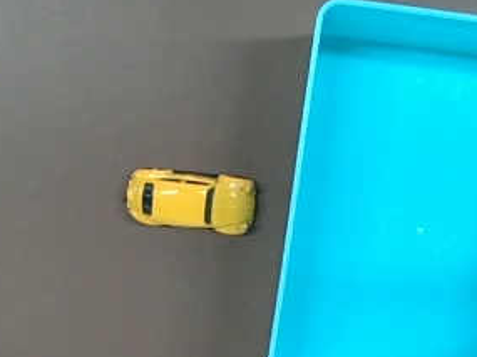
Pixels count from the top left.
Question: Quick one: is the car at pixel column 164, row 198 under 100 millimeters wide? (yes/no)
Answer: yes

